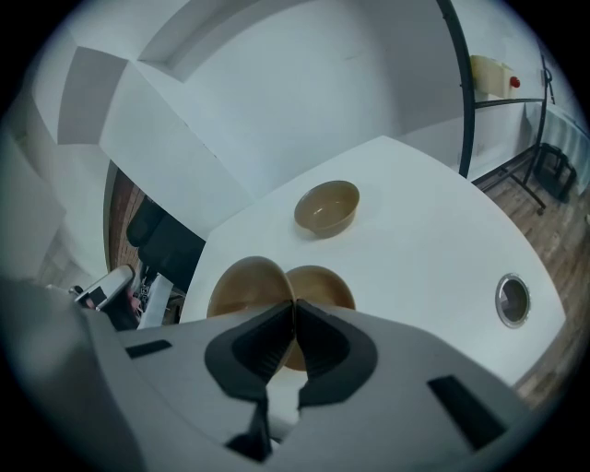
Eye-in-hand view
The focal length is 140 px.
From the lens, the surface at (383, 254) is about 175 mm away.
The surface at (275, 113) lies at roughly 427 mm from the camera.
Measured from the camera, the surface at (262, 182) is 545 mm away.
